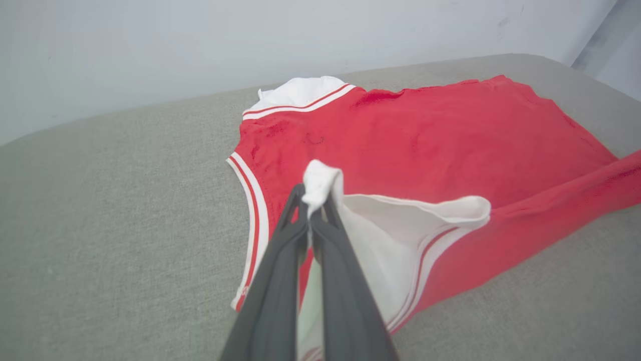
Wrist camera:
What's the camera's distance to point column 467, row 152?
A) 280 mm B) 609 mm C) 59 mm D) 128 mm
=> A)
What's the camera's distance to point column 110, row 251?
A) 197 mm B) 127 mm C) 306 mm
=> A)
What's the camera's distance to point column 399, row 178?
A) 251 mm B) 469 mm
=> A)
